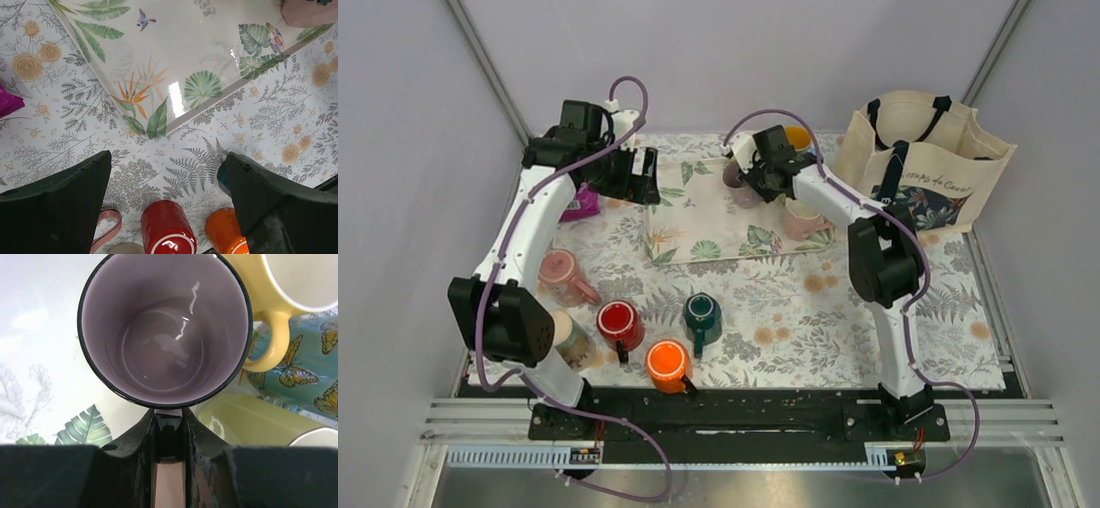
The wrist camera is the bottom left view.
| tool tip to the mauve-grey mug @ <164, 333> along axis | 2 in. |
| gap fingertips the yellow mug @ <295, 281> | 5 in. |
